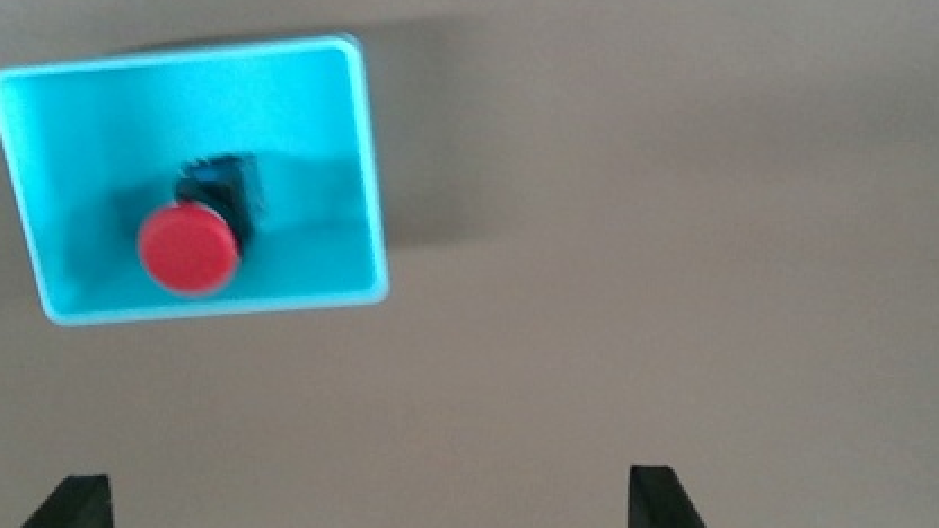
To center on the red cap, the arm must translate left.
To center on the cyan box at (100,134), the arm must translate left.
The gripper's vertical error to the cyan box, expressed in its own frame, is 0.05 m up.
